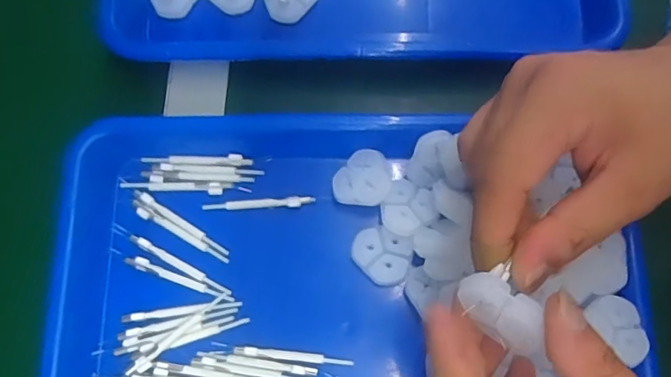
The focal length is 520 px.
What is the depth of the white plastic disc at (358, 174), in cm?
31.5
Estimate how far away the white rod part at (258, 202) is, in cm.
32.3
